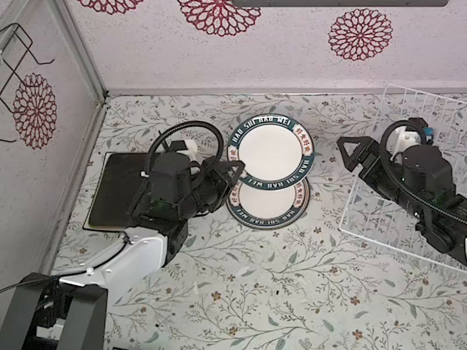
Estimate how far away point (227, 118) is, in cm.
117.7
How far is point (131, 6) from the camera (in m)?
1.060
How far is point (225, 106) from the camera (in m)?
1.207
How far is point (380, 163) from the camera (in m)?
0.723
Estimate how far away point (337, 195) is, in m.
1.027
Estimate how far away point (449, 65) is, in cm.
123.2
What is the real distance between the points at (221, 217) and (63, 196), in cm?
41.9
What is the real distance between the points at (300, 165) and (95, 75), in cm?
69.0
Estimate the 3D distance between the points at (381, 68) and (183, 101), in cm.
57.0
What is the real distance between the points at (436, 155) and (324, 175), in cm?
46.3
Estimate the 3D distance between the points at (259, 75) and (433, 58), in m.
0.491
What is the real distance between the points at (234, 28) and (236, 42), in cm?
4.4
